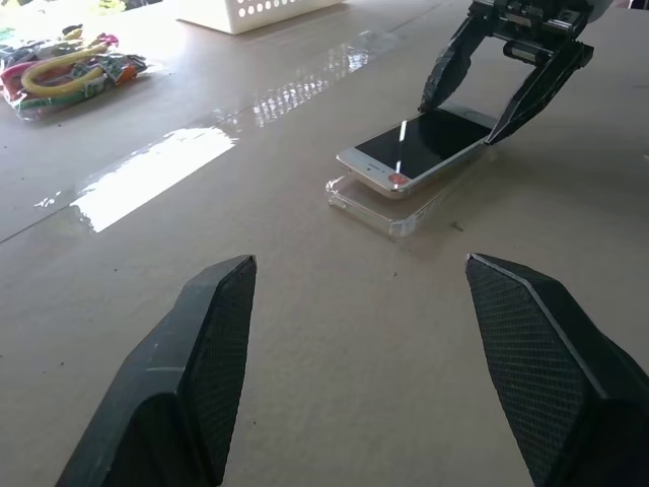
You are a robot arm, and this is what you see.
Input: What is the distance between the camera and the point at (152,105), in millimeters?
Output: 349
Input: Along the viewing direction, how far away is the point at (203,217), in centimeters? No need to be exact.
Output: 23
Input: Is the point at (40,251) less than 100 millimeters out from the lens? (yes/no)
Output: no
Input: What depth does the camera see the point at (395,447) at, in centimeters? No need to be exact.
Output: 14
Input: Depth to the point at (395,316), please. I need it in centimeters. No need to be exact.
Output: 18
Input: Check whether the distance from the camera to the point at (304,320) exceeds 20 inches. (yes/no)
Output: no
